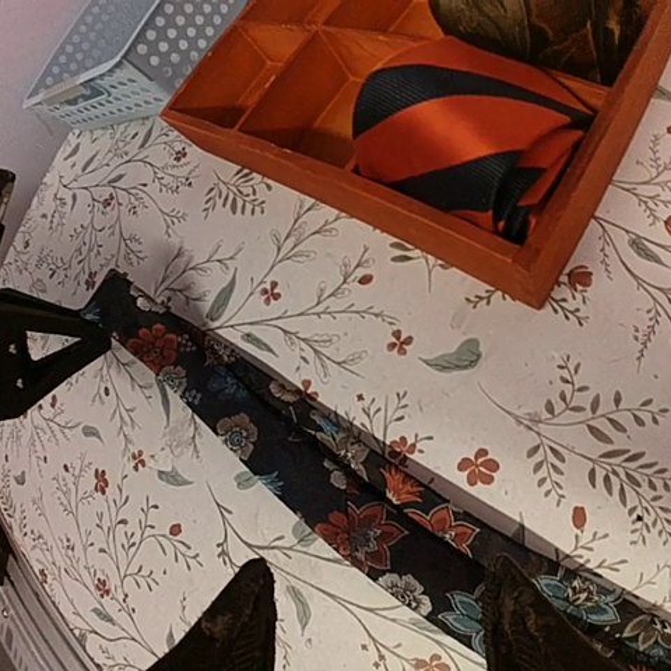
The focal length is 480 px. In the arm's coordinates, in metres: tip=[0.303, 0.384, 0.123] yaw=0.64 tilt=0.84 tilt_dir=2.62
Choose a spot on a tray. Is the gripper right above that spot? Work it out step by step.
Tray: pixel (267, 98)
Where the gripper would land: (476, 528)
Gap right in the picture ~ -0.085 m
Gap up in the picture ~ 0.221 m
Picture right, in the arm's axes = (cos(yaw), sin(yaw)) = (cos(0.64), sin(0.64)) = (0.802, 0.597)
Picture up, in the arm's axes = (-sin(yaw), cos(yaw)) = (-0.597, 0.802)
Move = gap right * picture right + gap up * picture up = -0.085 * (0.802, 0.597) + 0.221 * (-0.597, 0.802) = (-0.200, 0.126) m
Target = tip + move = (0.303, 0.384) + (-0.200, 0.126) = (0.103, 0.510) m
Length of the move = sqrt((-0.200)**2 + 0.126**2) = 0.236 m
Lined up (within 0.02 m)? 0.236 >= 0.02, so no
